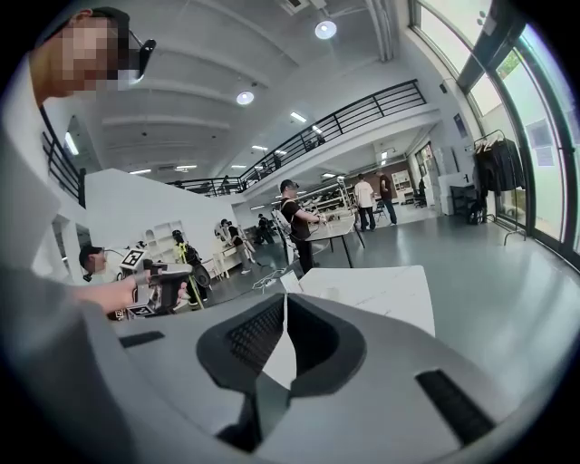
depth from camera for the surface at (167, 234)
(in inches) 107.3
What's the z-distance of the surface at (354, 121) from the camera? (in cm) 309.9
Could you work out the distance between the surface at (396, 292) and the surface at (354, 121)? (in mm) 4458
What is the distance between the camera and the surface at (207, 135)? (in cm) 542.4
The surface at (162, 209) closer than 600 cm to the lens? yes
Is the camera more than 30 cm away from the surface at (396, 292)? yes
